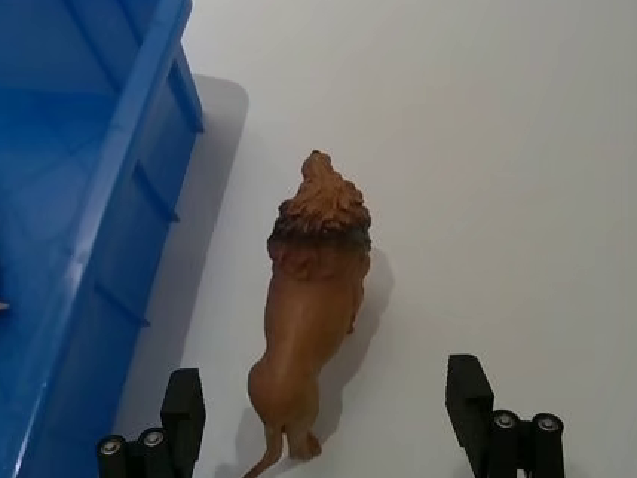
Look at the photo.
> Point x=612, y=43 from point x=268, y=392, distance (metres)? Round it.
0.24
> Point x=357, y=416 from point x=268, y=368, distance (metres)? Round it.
0.06
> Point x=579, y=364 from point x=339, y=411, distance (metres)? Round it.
0.09
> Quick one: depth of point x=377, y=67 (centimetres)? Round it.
28
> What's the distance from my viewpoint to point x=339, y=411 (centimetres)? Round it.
22
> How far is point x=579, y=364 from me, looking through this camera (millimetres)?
222
